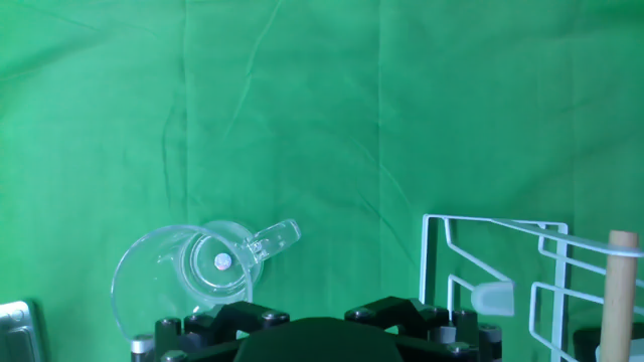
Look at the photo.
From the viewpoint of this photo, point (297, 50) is 42 cm away.
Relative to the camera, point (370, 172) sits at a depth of 42 cm.
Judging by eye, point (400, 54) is 42 cm from the camera.
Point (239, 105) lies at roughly 42 cm from the camera.
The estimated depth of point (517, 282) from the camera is 43 cm.
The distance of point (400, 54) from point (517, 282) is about 24 cm.
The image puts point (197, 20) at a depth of 42 cm.
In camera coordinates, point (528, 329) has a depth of 43 cm.
